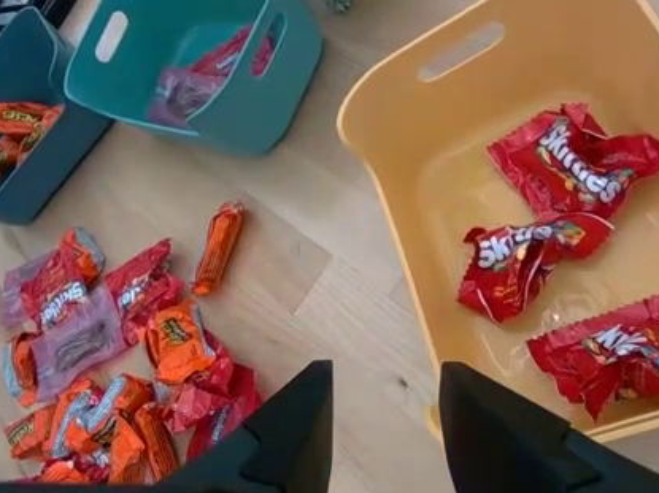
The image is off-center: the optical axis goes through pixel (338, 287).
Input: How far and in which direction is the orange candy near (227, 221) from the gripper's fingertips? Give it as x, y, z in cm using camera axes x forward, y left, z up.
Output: (26.6, 9.4, 6.9)
